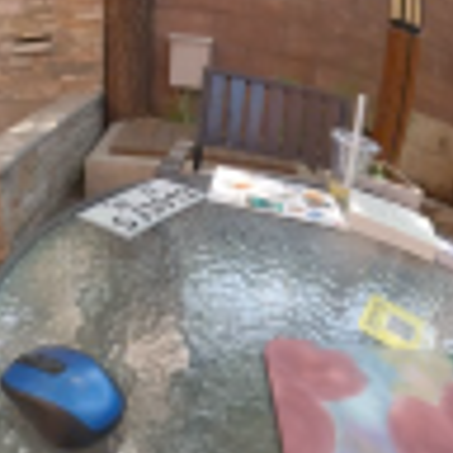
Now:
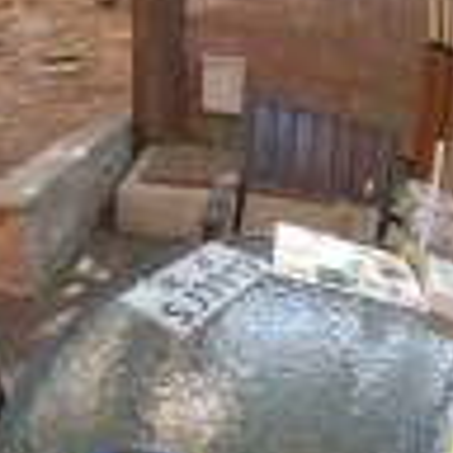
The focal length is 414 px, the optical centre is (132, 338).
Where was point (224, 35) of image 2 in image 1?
[192, 14]
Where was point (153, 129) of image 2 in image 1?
[121, 104]
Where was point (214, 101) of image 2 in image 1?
[181, 77]
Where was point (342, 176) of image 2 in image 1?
[293, 140]
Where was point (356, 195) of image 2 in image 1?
[311, 159]
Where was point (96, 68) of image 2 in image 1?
[67, 47]
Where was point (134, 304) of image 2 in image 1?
[87, 219]
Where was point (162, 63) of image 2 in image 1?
[131, 41]
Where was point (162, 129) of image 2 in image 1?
[130, 104]
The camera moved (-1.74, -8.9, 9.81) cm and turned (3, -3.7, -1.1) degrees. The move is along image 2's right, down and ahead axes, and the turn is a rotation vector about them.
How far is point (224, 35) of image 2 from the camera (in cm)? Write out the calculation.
Match in image 1: (192, 14)
Lens distortion: too large to triangulate
Depth by eye ≈ 244.1 cm
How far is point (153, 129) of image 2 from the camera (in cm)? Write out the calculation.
Match in image 1: (121, 104)
Lens distortion: too large to triangulate
Depth by eye ≈ 274.9 cm
